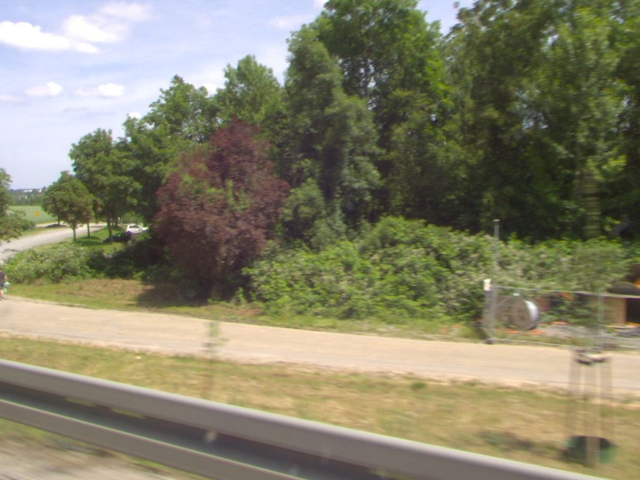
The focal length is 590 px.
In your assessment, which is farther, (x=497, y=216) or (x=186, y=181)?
(x=497, y=216)

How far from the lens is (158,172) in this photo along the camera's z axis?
3728 centimetres

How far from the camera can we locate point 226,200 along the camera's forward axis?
28795mm

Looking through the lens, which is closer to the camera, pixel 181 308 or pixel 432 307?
pixel 432 307

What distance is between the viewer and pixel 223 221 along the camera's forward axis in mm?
27797

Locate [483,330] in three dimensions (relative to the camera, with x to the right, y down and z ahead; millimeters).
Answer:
(5998, 3193, 21991)

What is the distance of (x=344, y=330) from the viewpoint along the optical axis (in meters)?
23.6

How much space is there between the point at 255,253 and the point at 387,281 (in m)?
7.47

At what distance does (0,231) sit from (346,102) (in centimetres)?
2612

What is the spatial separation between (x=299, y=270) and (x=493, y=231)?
10.2 metres

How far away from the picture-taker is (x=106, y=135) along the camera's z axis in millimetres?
64250

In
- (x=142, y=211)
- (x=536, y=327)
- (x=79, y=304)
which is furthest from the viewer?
(x=142, y=211)

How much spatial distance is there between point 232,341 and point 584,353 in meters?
12.0

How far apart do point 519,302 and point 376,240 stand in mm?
7874

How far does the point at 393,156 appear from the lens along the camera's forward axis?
3839 centimetres

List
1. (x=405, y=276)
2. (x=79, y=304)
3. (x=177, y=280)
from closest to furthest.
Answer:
1. (x=405, y=276)
2. (x=79, y=304)
3. (x=177, y=280)

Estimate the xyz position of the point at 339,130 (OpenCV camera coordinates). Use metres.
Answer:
(1.00, -5.58, 31.27)

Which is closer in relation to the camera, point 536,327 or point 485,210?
point 536,327

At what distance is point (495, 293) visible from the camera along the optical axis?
21.5 metres

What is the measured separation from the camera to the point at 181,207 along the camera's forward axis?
27.5 meters

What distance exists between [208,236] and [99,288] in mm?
10189

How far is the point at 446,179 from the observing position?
34.8 metres

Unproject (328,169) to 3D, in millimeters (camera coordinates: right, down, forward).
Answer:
(423, -3776, 32539)
